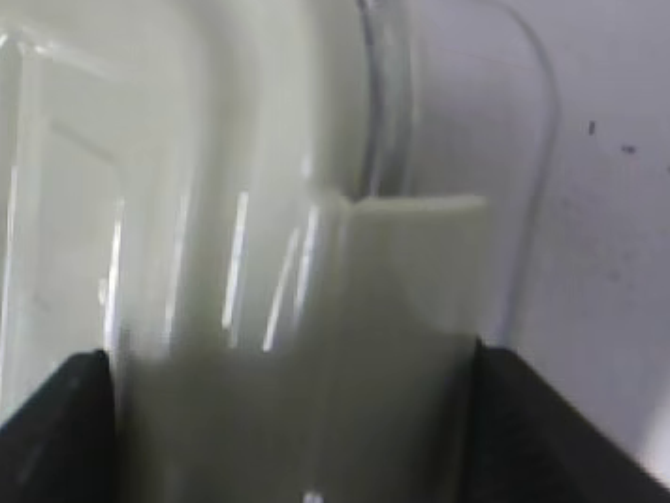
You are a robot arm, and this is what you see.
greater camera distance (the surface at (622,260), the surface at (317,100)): surface at (622,260)
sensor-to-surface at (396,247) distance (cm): 9.8
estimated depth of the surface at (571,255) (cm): 14.3
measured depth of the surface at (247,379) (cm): 10.5
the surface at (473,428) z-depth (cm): 11.1
